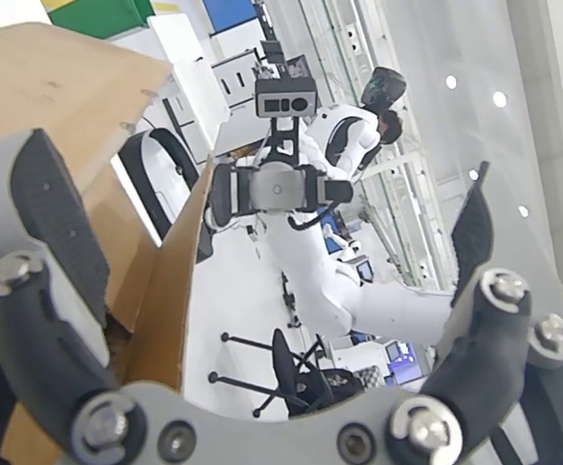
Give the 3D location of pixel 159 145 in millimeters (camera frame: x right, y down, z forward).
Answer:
(-615, -432, 2094)

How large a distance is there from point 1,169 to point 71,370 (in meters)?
0.044

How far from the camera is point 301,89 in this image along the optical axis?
42.4cm

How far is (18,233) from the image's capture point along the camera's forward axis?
8.3 centimetres

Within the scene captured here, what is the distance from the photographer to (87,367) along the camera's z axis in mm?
76

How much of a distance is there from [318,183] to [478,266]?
315 millimetres

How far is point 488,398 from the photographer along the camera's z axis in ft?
0.234

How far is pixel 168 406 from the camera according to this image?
0.070 meters

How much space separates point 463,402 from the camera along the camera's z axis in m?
0.071

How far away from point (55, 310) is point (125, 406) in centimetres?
2.6

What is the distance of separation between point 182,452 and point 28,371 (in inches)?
1.14

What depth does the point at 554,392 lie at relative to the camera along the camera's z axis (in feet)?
0.263

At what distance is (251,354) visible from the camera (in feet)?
12.316

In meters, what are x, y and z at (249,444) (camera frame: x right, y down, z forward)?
(-0.004, 0.029, 0.064)

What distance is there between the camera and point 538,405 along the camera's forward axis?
3.25 inches

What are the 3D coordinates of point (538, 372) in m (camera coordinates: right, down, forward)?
(0.046, 0.025, 0.082)

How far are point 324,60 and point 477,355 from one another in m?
7.012

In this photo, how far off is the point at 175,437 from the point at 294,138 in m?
0.418
